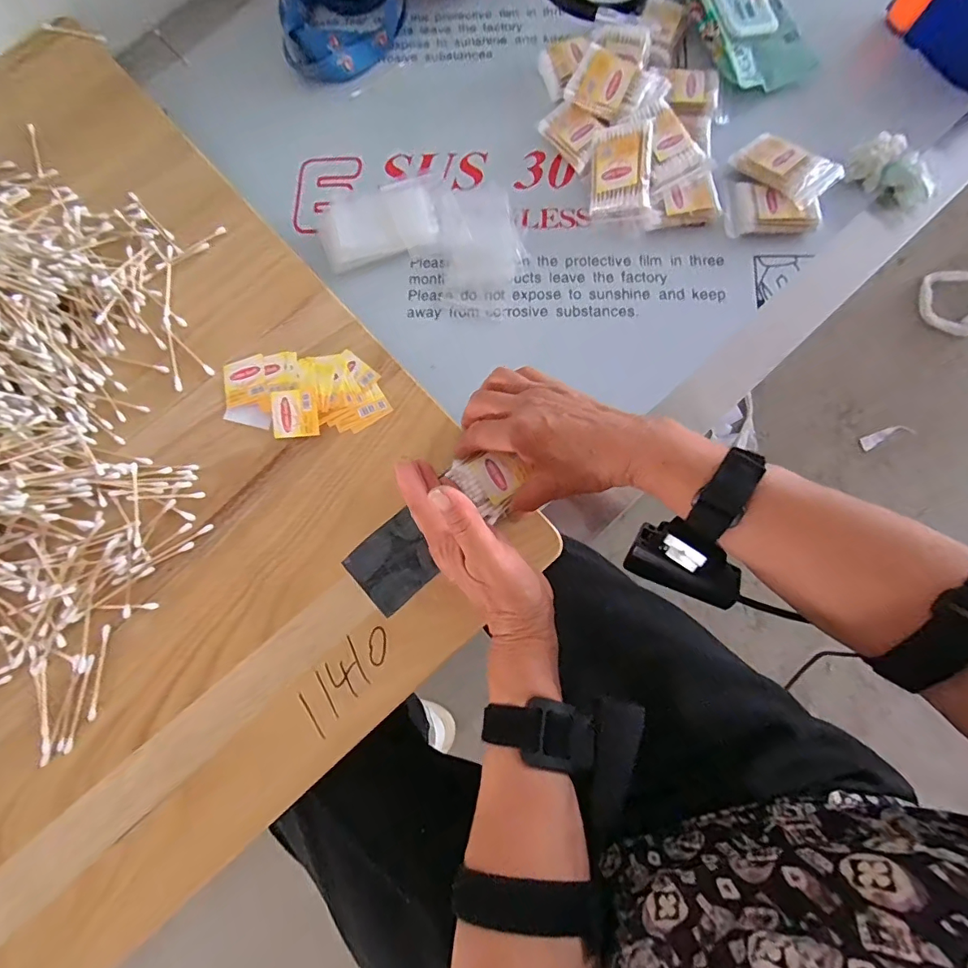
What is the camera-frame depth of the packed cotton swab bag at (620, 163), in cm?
47.6
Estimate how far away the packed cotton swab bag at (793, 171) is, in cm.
47.0
